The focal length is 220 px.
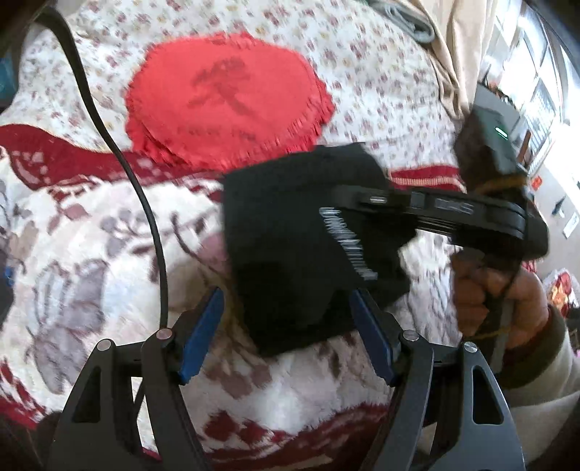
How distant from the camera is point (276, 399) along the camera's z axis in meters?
0.160

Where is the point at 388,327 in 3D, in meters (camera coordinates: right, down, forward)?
(0.041, 0.036, 0.079)

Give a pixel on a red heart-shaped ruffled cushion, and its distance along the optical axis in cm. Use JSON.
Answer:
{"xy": [225, 98], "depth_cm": 30.8}

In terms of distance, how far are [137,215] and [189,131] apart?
0.558 ft

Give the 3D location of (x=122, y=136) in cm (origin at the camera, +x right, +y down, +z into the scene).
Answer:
(-34.0, -20.8, 33.3)

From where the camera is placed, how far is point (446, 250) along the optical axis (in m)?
0.363

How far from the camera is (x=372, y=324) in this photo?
8.4 cm

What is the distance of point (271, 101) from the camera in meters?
0.344

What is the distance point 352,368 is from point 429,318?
0.153 m

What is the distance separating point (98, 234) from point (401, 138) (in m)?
0.772

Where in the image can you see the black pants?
(290, 225)

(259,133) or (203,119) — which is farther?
(259,133)

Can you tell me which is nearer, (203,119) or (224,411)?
(224,411)

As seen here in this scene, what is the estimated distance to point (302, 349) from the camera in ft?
0.629

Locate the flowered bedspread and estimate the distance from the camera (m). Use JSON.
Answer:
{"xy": [363, 54], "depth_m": 0.451}

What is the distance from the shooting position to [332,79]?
0.486 meters

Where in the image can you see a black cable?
(145,203)

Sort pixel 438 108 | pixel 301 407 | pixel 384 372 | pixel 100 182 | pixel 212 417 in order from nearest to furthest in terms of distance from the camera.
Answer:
pixel 384 372
pixel 212 417
pixel 301 407
pixel 100 182
pixel 438 108

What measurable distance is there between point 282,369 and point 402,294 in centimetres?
16.8

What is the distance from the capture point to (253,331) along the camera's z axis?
0.603 feet

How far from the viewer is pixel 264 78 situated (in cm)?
32.8
